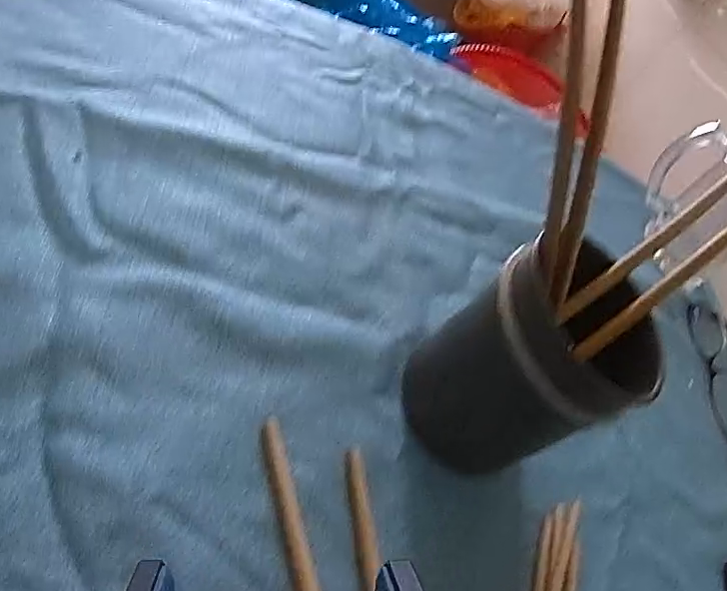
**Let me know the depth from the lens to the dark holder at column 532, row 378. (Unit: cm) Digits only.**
22.7

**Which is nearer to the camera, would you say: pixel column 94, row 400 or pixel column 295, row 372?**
pixel column 94, row 400

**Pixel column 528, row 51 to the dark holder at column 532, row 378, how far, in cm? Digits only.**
115.4

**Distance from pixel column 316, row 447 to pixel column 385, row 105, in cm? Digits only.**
28.2

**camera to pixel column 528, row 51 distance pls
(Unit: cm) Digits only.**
119.7

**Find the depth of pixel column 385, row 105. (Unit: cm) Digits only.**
44.2

